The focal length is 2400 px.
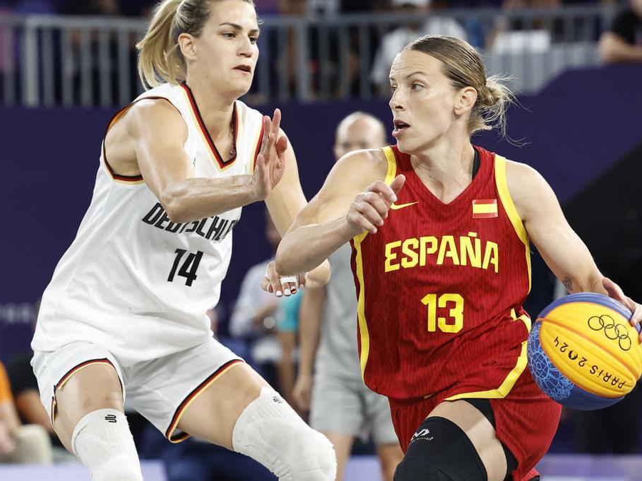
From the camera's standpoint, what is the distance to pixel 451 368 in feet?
25.1

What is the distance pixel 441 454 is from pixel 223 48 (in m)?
1.80

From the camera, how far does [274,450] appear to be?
26.4 ft

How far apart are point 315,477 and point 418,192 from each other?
1.04m

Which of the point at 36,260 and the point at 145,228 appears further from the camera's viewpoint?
the point at 36,260

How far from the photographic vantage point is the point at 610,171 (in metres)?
15.9

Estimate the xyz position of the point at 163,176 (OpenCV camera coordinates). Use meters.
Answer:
(-0.49, -0.20, 7.55)

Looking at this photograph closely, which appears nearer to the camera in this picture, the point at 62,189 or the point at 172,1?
the point at 172,1

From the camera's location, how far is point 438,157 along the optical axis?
7.88 metres

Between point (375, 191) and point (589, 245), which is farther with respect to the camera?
point (589, 245)

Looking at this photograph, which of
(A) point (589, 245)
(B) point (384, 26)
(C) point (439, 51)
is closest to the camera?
(C) point (439, 51)

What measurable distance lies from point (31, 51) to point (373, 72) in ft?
8.80

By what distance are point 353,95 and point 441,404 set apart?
11.7m

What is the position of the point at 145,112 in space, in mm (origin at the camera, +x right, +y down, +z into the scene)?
(-577, -423, 7915)

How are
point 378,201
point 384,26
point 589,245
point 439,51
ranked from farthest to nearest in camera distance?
1. point 384,26
2. point 589,245
3. point 439,51
4. point 378,201

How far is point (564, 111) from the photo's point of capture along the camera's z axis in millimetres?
17039

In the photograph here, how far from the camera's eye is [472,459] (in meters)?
7.32

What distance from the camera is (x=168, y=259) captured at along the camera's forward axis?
26.9 feet

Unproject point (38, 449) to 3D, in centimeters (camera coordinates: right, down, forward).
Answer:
(-165, 122, 1400)

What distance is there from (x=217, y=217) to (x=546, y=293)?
334 inches

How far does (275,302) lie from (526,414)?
8.47 meters

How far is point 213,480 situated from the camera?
502 inches

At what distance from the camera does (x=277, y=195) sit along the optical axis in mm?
8441
